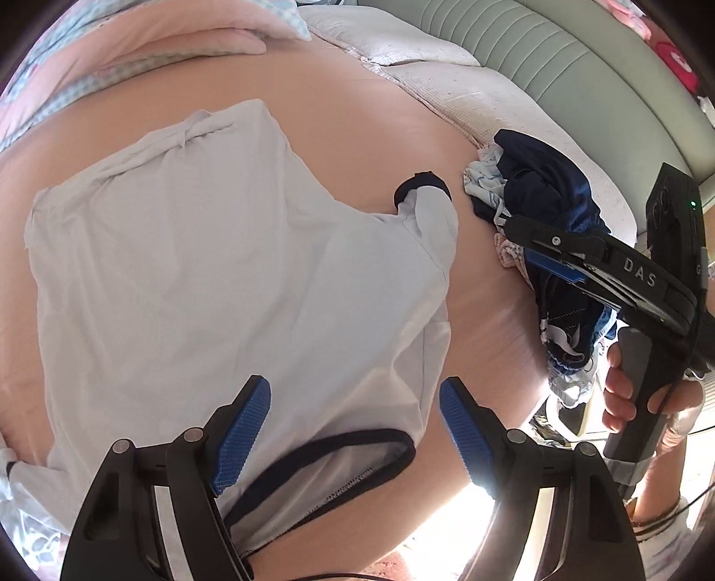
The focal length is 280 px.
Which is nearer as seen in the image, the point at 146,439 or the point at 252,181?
the point at 146,439

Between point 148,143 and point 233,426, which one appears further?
point 148,143

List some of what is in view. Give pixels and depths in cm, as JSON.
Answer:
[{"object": "white shirt", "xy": [224, 277], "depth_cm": 20.7}]

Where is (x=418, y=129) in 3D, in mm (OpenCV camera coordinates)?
(106, -293, 383)

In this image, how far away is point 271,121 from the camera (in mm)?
289

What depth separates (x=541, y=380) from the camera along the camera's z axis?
0.832 ft

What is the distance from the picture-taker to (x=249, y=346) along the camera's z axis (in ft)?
0.631

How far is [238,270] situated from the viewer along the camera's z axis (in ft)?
0.693

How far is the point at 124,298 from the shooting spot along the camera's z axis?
0.575 feet

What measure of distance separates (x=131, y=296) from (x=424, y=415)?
26.4 cm

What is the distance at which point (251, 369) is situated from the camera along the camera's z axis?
0.612ft

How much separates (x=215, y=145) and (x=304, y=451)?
0.328 m

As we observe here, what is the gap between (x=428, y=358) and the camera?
0.222 metres

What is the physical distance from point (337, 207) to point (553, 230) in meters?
0.195

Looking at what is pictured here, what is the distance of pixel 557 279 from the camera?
0.238m

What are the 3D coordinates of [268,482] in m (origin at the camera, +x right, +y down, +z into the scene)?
(-0.056, 0.115, 0.147)

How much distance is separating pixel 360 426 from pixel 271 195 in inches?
8.36

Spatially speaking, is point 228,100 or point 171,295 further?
point 228,100
